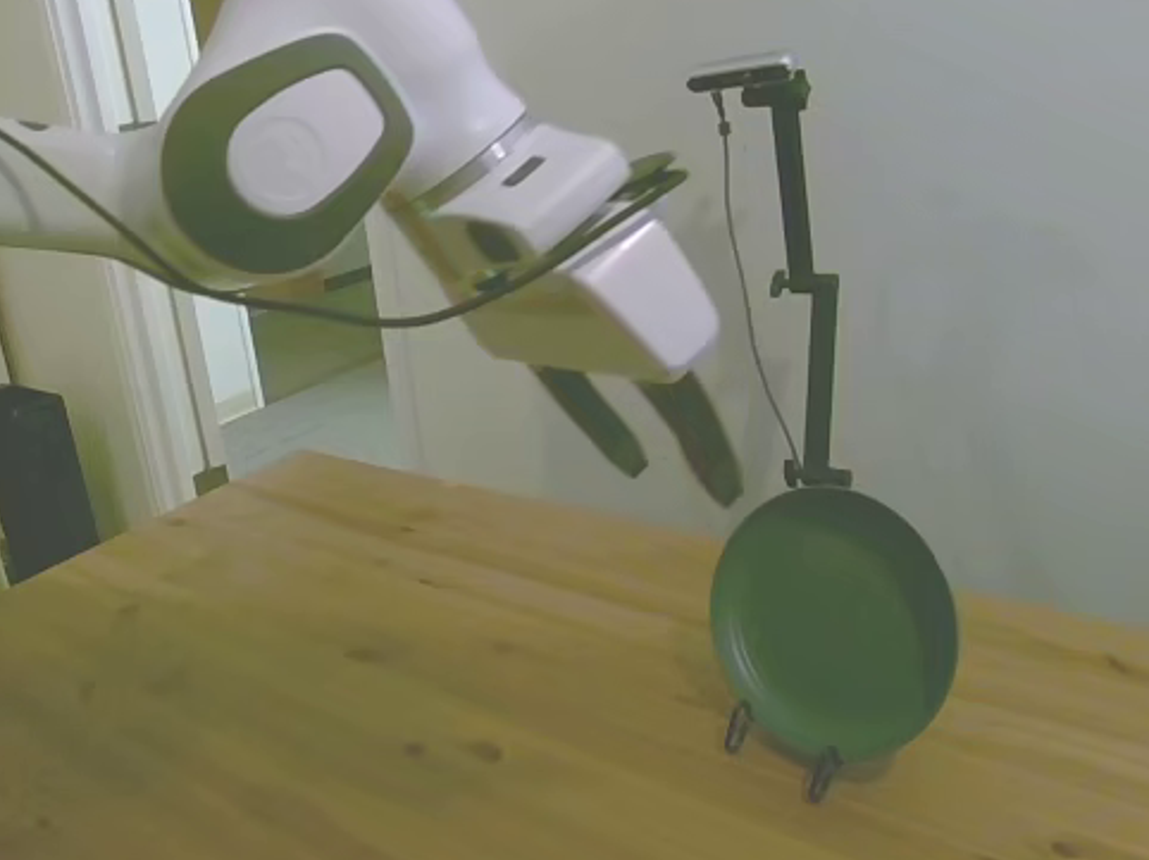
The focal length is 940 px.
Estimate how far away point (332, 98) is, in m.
0.384
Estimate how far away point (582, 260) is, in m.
0.396
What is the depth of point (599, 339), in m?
0.437
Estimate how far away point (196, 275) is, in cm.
44.6
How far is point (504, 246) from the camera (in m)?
0.410
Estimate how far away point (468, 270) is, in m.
0.445
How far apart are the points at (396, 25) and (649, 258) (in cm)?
15.0
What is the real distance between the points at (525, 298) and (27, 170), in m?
0.252
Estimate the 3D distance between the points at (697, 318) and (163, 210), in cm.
23.3
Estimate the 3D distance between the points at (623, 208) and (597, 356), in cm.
7.9
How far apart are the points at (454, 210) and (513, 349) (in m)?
0.132
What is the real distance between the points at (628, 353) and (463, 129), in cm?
12.6
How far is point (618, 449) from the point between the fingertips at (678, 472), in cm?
4.3
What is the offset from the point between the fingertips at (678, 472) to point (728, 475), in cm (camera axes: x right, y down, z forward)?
1.4, -0.5, -4.7
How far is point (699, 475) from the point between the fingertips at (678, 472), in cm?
5.1
